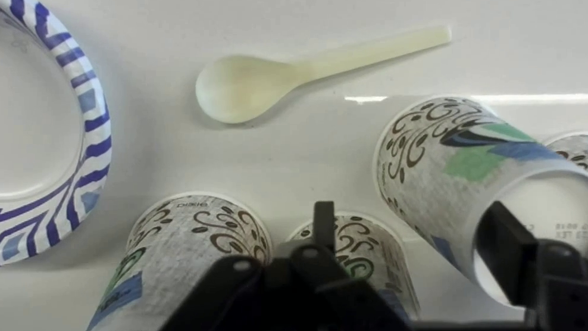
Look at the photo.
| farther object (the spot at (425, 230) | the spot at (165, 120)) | The spot at (165, 120) |
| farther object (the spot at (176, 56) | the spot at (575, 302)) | The spot at (176, 56) |
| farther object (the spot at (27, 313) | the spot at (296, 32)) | The spot at (27, 313) |
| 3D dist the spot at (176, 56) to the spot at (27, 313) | 7.4 inches |
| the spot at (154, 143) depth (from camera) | 10.3 inches |
